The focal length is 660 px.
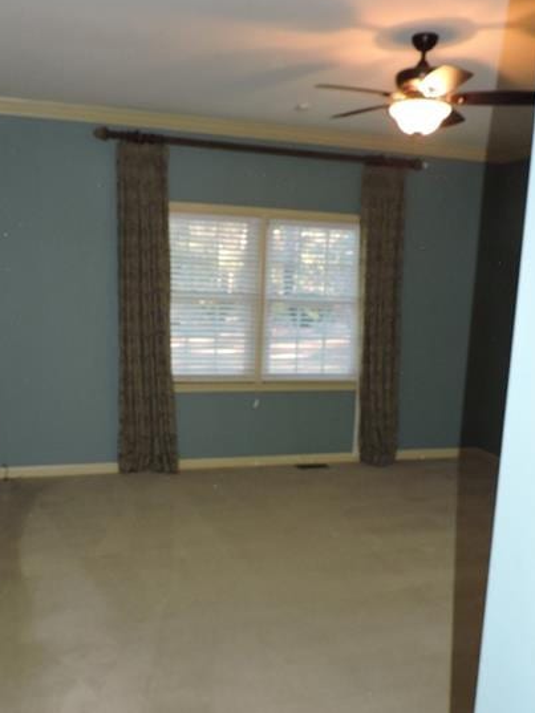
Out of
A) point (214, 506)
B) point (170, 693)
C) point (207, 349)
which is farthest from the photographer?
point (207, 349)

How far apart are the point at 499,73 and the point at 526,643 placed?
3686mm

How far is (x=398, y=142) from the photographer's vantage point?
568cm

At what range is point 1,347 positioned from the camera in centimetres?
498

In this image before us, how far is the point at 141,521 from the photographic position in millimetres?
4234

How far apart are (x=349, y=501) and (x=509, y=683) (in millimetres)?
3906

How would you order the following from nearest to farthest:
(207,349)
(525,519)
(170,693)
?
(525,519) → (170,693) → (207,349)

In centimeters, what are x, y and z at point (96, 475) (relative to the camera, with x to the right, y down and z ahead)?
(-137, 95, 517)

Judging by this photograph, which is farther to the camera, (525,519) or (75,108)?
(75,108)

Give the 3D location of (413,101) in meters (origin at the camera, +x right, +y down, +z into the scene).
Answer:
(0.68, -1.19, 3.21)

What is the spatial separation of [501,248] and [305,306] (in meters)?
1.91

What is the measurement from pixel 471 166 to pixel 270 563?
163 inches

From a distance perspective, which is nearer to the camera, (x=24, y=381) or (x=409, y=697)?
(x=409, y=697)

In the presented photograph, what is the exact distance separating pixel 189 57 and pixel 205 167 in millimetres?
1544

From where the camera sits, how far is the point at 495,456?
6.22 m

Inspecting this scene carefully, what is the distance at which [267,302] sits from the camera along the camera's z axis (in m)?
5.52

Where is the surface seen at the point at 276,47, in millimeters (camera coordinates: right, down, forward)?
(46, -1594, 3563)

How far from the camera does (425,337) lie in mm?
6138

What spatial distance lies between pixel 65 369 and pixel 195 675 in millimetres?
3108

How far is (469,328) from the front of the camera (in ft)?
20.6

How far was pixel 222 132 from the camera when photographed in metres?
5.26

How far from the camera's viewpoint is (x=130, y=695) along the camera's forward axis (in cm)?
241
